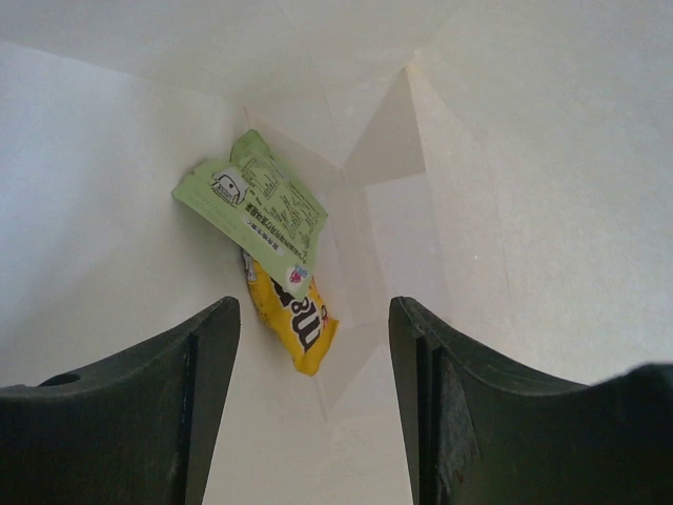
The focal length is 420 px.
Query: With a gradient filter shading the upper part of the frame, which of the light green packet located at x=250, y=197 or the yellow packet located at x=305, y=326 receives heavier shading?
Result: the light green packet
Query: With y pointing up, when moving the mouse from the yellow packet located at x=305, y=326 to the light green packet located at x=250, y=197, is the vertical offset negative or positive?
Result: positive
Query: Sweeping right in the camera image, does the gripper travel toward or away from the light green packet located at x=250, y=197?
Result: away from
